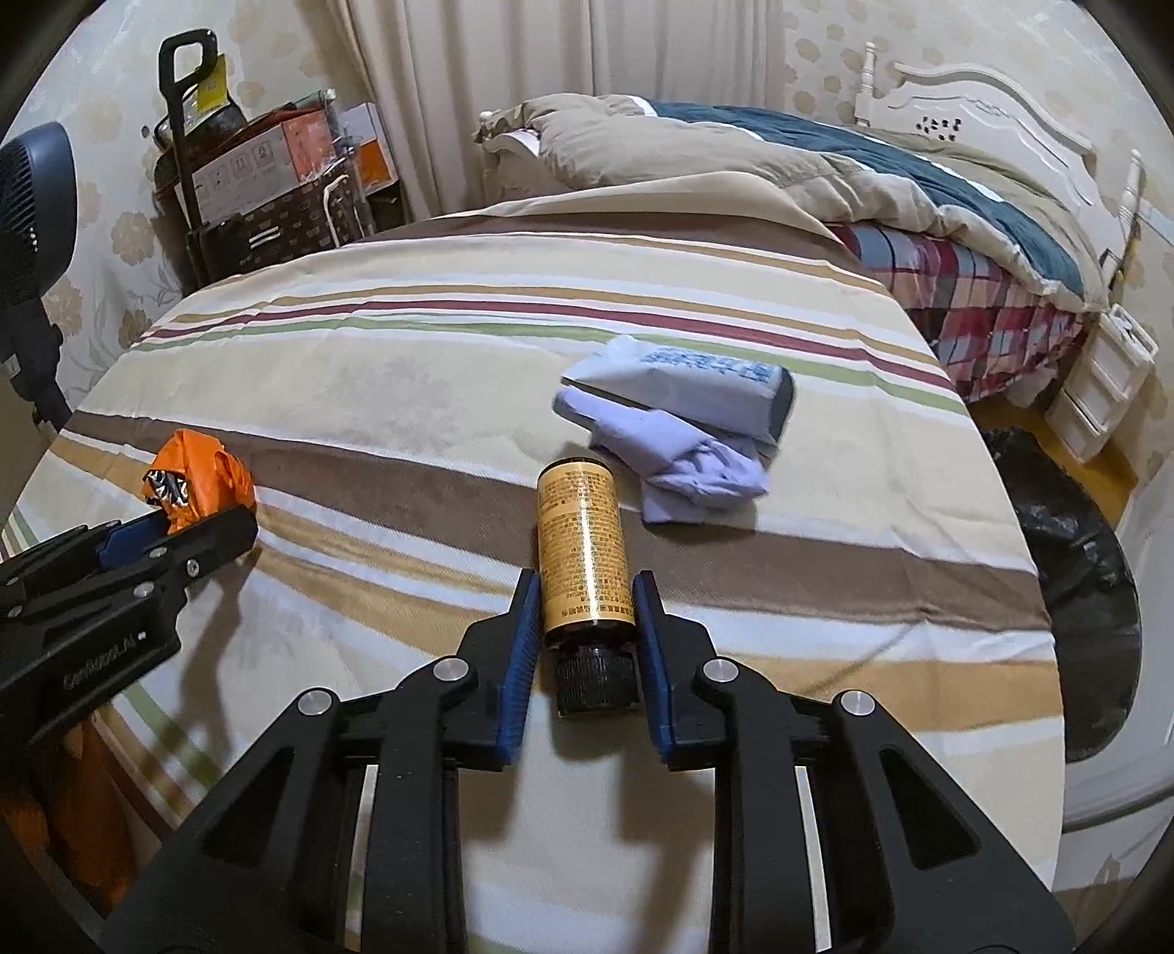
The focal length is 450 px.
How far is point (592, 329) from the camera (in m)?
0.221
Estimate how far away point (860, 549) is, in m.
0.132
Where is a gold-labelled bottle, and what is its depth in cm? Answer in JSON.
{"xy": [588, 621], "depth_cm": 9.9}
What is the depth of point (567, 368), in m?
0.200
